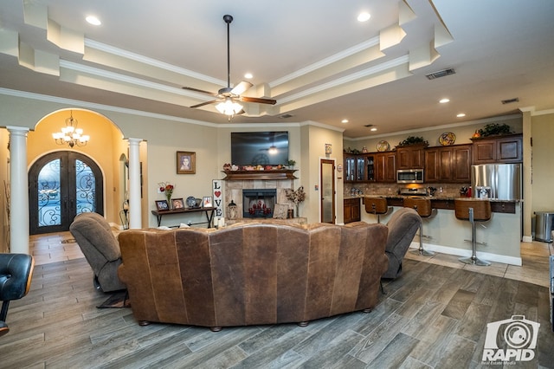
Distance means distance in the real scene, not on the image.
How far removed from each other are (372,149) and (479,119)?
307 cm

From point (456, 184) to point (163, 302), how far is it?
786 cm

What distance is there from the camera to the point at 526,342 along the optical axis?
2336 millimetres

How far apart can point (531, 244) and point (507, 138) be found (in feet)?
7.95

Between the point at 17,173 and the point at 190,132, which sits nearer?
the point at 17,173

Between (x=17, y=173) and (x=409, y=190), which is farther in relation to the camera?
(x=409, y=190)

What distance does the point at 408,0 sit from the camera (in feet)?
9.02

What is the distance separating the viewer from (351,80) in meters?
4.56

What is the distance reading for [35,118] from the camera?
4.54 metres

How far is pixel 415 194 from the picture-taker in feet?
26.4

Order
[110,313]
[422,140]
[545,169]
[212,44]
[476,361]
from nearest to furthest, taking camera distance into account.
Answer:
1. [476,361]
2. [110,313]
3. [212,44]
4. [545,169]
5. [422,140]

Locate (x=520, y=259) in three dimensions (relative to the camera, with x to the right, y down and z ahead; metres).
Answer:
(3.99, 1.23, 4.35)

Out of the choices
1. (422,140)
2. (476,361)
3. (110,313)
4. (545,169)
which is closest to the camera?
(476,361)

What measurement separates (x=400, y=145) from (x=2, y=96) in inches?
356

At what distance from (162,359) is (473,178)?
24.4 feet

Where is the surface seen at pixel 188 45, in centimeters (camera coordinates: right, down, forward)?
(-129, -202, 387)

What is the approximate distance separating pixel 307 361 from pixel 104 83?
4841mm

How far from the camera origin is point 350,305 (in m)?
2.72

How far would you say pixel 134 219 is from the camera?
561 cm

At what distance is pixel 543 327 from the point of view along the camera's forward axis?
2535 millimetres

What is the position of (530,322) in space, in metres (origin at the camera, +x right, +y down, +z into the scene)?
(2.51, 1.37, 2.63)

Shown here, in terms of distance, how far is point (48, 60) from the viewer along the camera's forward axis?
12.1 feet
